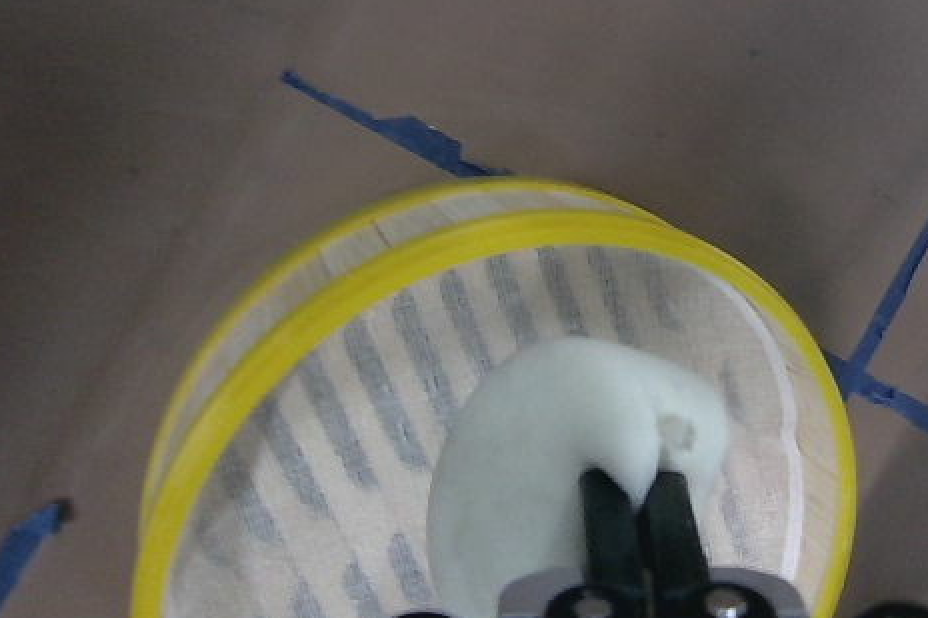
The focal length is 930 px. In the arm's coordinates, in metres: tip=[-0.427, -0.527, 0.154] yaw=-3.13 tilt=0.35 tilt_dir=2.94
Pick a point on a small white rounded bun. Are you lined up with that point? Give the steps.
Small white rounded bun: at (579, 405)
Spot straight below the gripper: (495, 369)
Offset right in the image ≈ -0.002 m
Offset up in the image ≈ 0.017 m, ignoring height (the point only appears below the landing spot because of the viewpoint)
Image right, in the arm's axes = (cos(yaw), sin(yaw)) = (cos(-3.13), sin(-3.13)) = (-1.000, -0.012)
Image up, in the arm's axes = (-sin(yaw), cos(yaw)) = (0.012, -1.000)
Move = offset right · image right + offset up · image up = -0.002 · (-1.000, -0.012) + 0.017 · (0.012, -1.000) = (0.002, -0.017) m
Goal = tip + move = (-0.427, -0.527) + (0.002, -0.017) = (-0.425, -0.544) m
Length of the move = √(0.002² + (-0.017)²) = 0.017 m
Lined up (within 0.02 m)? 0.017 < 0.02, so yes
